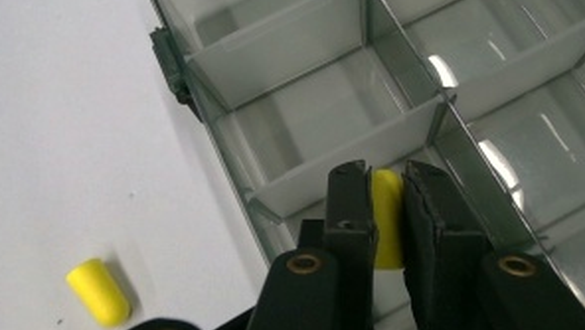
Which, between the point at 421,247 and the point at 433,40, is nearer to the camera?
the point at 421,247

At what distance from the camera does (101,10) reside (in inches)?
7.98

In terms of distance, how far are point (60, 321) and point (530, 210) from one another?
175 millimetres

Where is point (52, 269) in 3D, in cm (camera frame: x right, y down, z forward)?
(-9.0, 4.0, 17.4)

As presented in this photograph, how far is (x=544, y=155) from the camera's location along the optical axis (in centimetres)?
14.7

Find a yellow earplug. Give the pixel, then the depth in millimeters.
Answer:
(388,220), 90 millimeters

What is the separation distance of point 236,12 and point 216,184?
74mm

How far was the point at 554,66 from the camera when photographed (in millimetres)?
138

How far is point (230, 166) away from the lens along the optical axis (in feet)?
0.42

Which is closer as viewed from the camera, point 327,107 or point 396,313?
point 396,313

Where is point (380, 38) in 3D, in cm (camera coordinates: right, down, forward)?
(3.1, -4.5, 15.0)

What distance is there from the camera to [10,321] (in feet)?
0.56

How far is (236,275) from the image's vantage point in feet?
0.52

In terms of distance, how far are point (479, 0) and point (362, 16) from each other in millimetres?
55

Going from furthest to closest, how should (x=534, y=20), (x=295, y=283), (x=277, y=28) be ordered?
(x=534, y=20) > (x=277, y=28) > (x=295, y=283)

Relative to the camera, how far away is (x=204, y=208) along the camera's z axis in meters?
0.17

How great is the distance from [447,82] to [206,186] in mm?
102

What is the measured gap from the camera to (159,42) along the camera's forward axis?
0.15 meters
